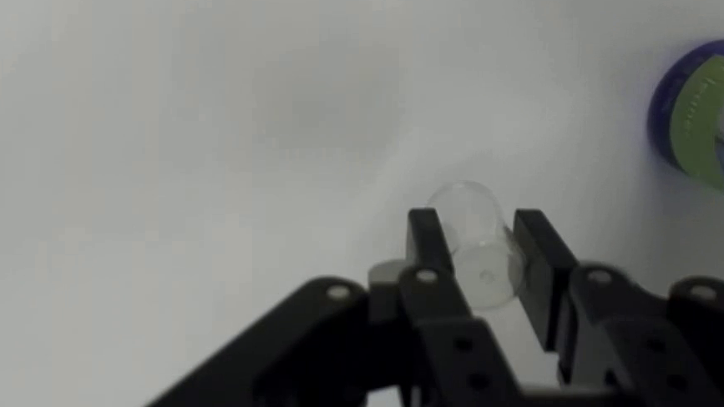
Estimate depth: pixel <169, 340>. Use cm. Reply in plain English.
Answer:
Pixel <169, 340> is at a depth of 22.8 centimetres.
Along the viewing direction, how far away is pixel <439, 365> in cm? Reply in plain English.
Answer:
From the lens, pixel <439, 365> is about 9.3 centimetres away.
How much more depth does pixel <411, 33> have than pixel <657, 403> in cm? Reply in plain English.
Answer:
Subtracting the depth of pixel <657, 403> from that of pixel <411, 33> gives 11.7 centimetres.
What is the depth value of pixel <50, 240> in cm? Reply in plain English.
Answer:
The range from the camera to pixel <50, 240> is 20.9 centimetres.
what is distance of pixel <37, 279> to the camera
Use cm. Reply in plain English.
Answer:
The depth of pixel <37, 279> is 21.3 centimetres.
